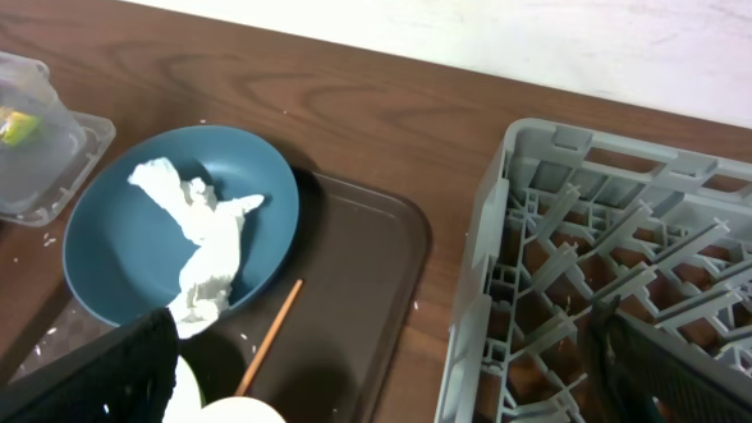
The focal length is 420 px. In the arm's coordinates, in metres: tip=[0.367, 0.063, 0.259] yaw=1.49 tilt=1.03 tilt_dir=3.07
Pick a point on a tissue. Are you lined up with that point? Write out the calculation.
Tissue: pixel (210, 219)
Where the gripper would land if lowered vertically: below the image
Offset right in the image: about -0.154 m
Offset up in the image: about 0.166 m
Image right, in the arm's axes = (cos(yaw), sin(yaw)) = (cos(1.49), sin(1.49)) = (0.081, 0.997)
Image up, in the arm's axes = (-sin(yaw), cos(yaw)) = (-0.997, 0.081)
Move = offset right * image right + offset up * image up = -0.154 * (0.081, 0.997) + 0.166 * (-0.997, 0.081) = (-0.178, -0.140) m
Goal = tip + move = (0.367, 0.063) + (-0.178, -0.140) = (0.189, -0.077) m
Length of the move = sqrt((-0.178)^2 + (-0.140)^2) = 0.226 m
Lined up (within 0.02 m)? 0.226 >= 0.02, so no
